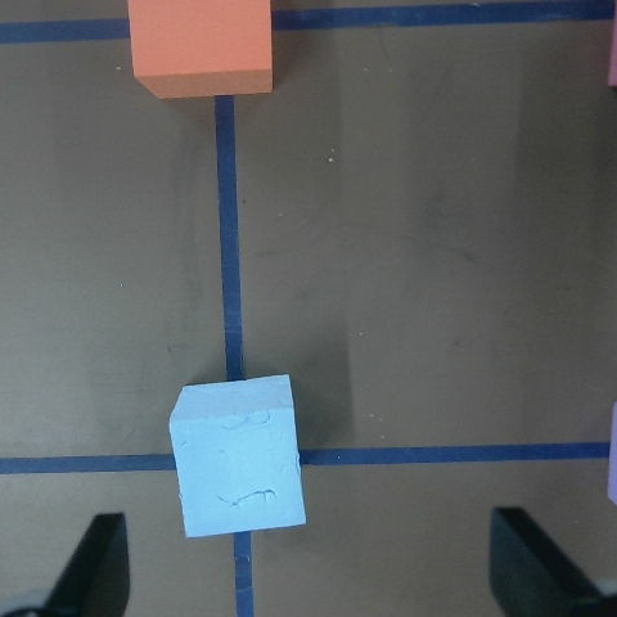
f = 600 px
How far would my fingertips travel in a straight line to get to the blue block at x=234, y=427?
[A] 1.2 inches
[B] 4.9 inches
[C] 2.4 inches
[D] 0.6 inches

[B] 4.9 inches

